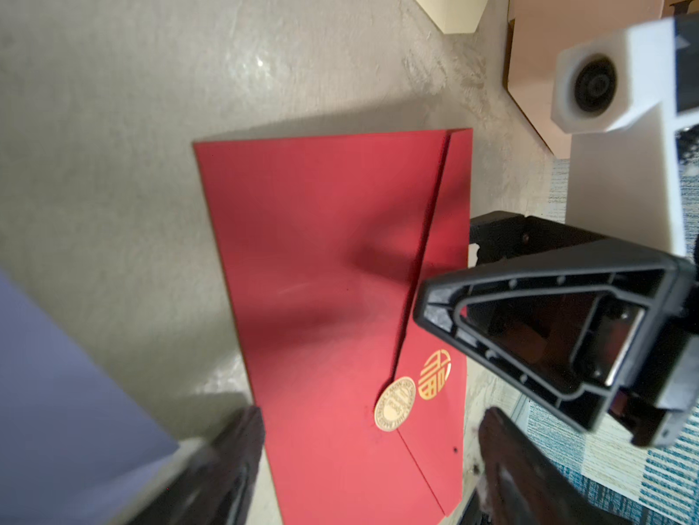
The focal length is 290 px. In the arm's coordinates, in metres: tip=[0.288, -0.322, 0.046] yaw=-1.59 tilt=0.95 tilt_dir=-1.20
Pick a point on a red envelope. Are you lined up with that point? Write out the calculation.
Red envelope: pixel (323, 272)
Spot straight below the gripper: (315, 387)
Gap right in the picture ≈ 0.004 m
Gap up in the picture ≈ 0.042 m
Picture right, in the arm's axes = (cos(yaw), sin(yaw)) = (cos(-1.59), sin(-1.59)) = (-0.019, -1.000)
Picture up, in the arm's axes = (-sin(yaw), cos(yaw)) = (1.000, -0.019)
Move = gap right · picture right + gap up · picture up = 0.004 · (-0.019, -1.000) + 0.042 · (1.000, -0.019) = (0.042, -0.005) m
Target = tip + move = (0.288, -0.322) + (0.042, -0.005) = (0.330, -0.327) m
Length of the move = √(0.042² + (-0.005)²) = 0.042 m
Lined up (within 0.02 m)? 0.042 ≥ 0.02, so no
